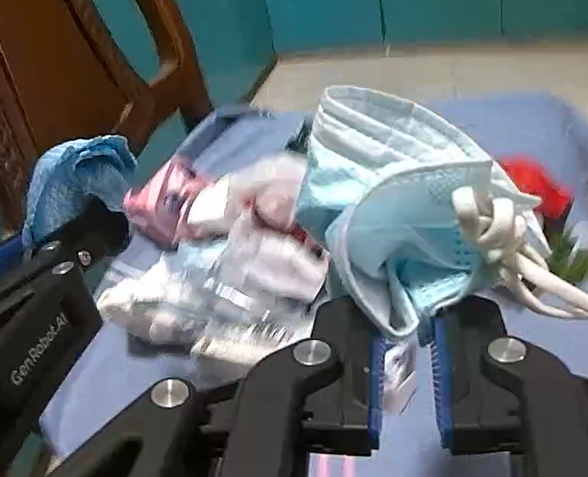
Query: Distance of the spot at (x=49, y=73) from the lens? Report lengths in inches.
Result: 13.0 in
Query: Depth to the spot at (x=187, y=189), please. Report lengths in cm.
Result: 38.4 cm
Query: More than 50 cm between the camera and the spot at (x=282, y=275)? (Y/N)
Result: N
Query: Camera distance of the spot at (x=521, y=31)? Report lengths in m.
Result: 1.338 m
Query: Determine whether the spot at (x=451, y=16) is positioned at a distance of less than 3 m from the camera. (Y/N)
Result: Y
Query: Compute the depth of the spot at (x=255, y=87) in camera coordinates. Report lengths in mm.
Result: 1527 mm
